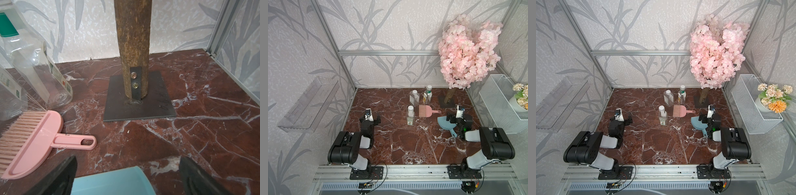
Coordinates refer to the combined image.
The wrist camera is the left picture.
From fingertips to the blue dustpan located at (x=109, y=182), what's the distance (inches)? Reply in plain English. Answer: From the end effector fingertips to the blue dustpan located at (x=109, y=182) it is 3.3 inches.
